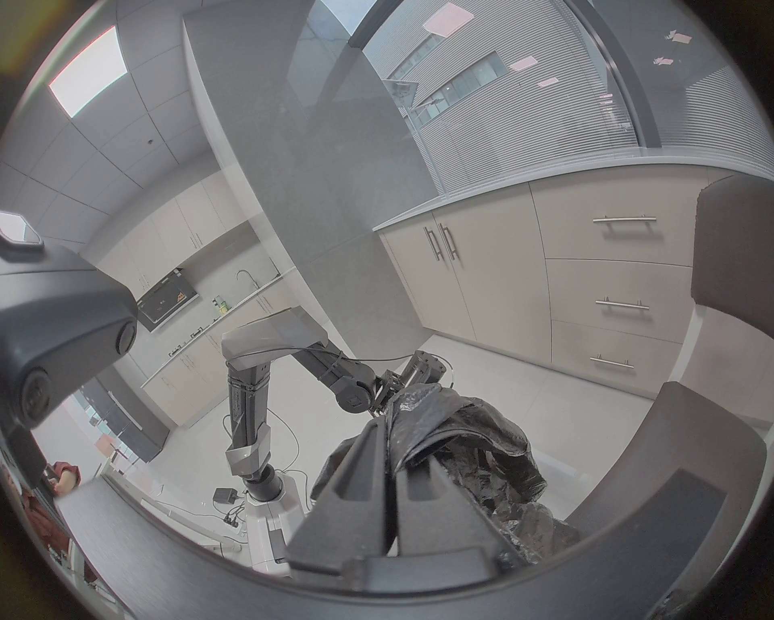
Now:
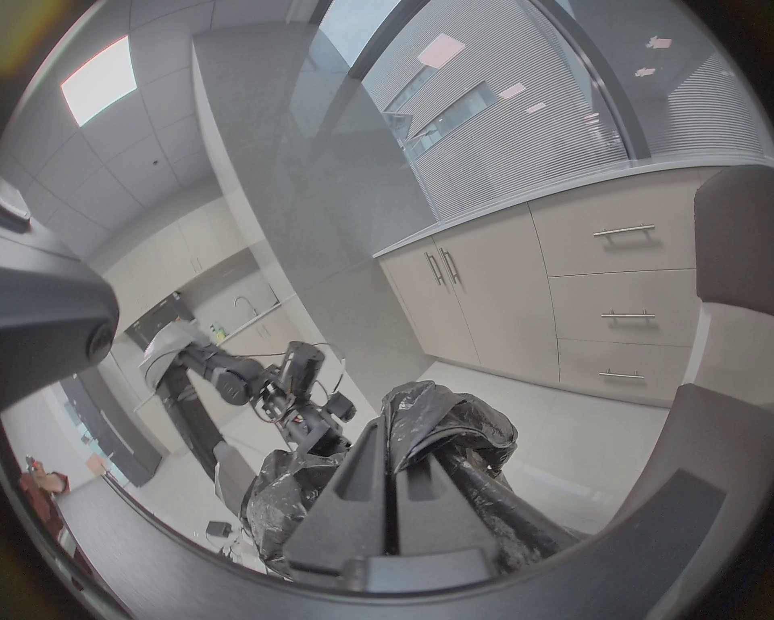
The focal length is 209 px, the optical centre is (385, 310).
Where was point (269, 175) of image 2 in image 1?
[266, 149]
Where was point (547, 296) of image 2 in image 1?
[544, 278]
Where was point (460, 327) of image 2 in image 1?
[458, 303]
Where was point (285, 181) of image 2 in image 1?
[283, 154]
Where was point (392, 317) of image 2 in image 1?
[392, 291]
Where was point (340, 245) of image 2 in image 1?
[339, 218]
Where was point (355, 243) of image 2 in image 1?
[355, 216]
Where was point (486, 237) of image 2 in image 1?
[485, 215]
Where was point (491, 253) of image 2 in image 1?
[490, 231]
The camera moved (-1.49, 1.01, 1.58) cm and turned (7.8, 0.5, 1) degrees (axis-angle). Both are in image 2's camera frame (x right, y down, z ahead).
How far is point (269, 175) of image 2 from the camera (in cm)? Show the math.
In image 1: (266, 149)
Lens distortion: too large to triangulate
Depth by eye: about 80.0 cm
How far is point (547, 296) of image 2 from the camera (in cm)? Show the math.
In image 1: (544, 278)
Lens distortion: too large to triangulate
Depth by eye: about 53.9 cm
